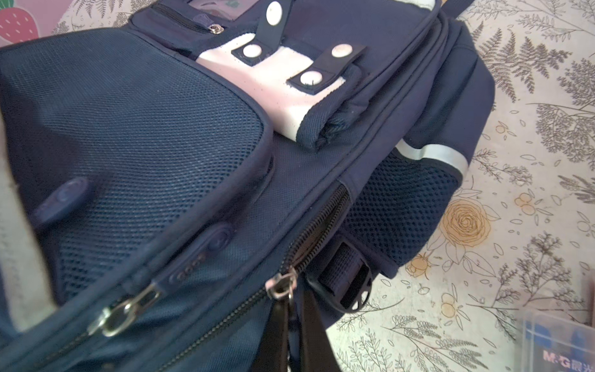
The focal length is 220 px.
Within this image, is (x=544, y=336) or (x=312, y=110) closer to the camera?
(x=312, y=110)

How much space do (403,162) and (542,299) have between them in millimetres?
156

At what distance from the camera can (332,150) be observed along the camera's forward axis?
114 mm

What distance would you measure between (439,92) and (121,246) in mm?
211

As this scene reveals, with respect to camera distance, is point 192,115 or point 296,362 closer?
point 296,362

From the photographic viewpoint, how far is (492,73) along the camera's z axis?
0.726ft

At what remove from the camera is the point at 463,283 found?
18.8 cm

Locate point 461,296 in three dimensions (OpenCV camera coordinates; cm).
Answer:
(13.9, 8.7, 18.6)

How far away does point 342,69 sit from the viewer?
0.13 m

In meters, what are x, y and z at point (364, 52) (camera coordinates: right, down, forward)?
(0.046, -0.086, 0.146)

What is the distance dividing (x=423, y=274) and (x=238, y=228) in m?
0.18

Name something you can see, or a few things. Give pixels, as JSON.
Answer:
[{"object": "clear box", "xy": [557, 343]}]

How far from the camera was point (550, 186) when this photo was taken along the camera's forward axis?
190mm

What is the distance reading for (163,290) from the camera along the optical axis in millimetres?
70

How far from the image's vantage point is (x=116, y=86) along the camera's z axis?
0.394ft

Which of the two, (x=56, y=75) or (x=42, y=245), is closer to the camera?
(x=42, y=245)

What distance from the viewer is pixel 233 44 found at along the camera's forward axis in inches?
5.74

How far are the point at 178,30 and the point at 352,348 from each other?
29.5cm
